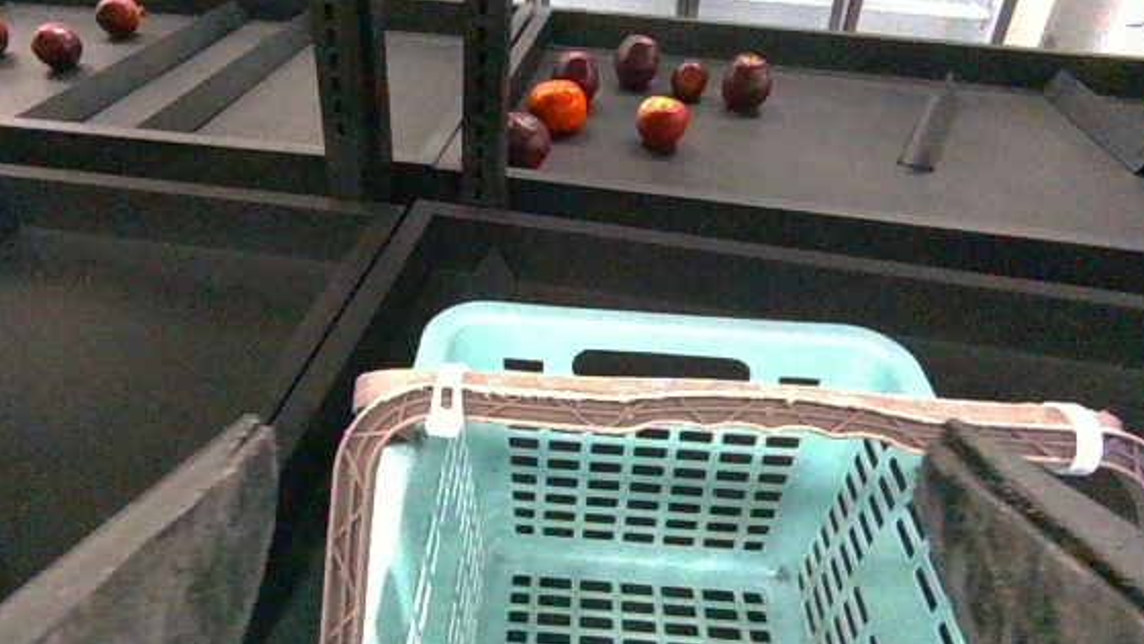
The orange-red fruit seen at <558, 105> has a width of 0.09 meters.
